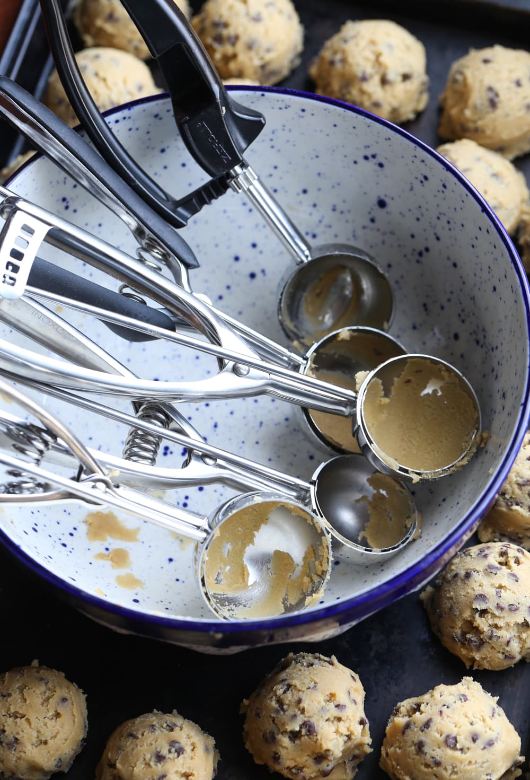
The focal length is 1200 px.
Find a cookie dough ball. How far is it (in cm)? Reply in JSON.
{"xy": [373, 69], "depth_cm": 46.8}
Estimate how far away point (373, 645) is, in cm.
42.4
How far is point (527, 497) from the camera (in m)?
0.42
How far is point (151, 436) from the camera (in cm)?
38.8
